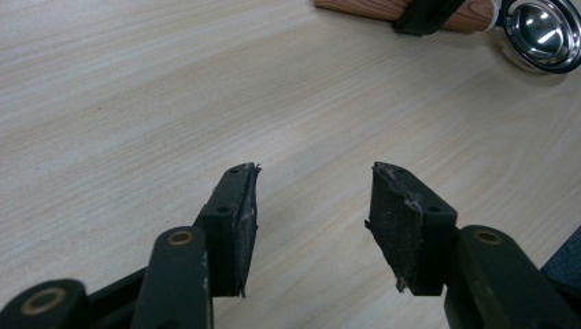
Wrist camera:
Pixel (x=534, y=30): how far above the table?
0.015 m.
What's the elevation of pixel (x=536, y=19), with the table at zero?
0.016 m.
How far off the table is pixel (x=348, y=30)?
0.000 m.
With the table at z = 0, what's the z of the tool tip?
0.035 m.
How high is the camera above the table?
0.140 m.
